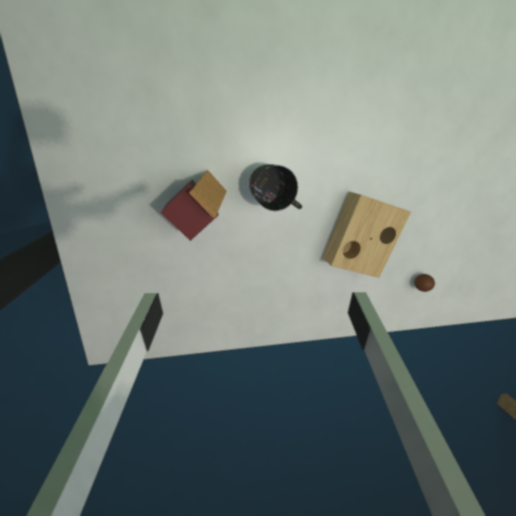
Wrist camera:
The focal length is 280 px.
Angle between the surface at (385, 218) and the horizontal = 0 degrees
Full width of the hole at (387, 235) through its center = 3.6 centimetres
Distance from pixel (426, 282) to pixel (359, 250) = 20.2 centimetres
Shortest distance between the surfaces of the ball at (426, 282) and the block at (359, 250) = 12.0 centimetres
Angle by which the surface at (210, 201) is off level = 73 degrees
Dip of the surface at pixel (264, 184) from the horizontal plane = 0 degrees
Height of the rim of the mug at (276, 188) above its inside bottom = 6.7 centimetres
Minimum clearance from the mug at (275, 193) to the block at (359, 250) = 10.0 centimetres
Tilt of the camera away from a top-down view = 24 degrees
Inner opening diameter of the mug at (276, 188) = 7.2 centimetres
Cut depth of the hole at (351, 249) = 3.5 centimetres
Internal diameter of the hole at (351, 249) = 3.9 centimetres
